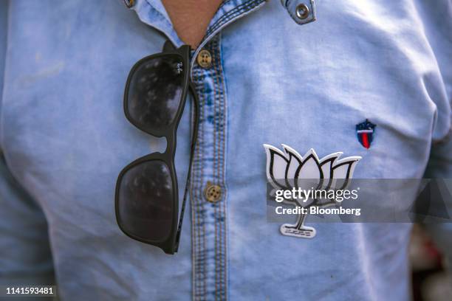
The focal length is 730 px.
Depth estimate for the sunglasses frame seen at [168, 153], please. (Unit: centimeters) Its depth is about 48.1 centimeters.
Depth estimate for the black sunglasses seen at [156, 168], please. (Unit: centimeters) Its depth is about 48.8 centimeters.
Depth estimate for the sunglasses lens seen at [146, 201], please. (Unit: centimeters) Its depth is about 49.5 centimeters.
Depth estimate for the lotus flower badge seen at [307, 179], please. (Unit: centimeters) Its depth is about 49.5 centimeters.
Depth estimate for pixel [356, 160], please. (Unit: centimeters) Its depth is about 49.5 centimeters.
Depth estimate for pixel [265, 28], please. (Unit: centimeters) Its depth is about 50.5 centimeters.
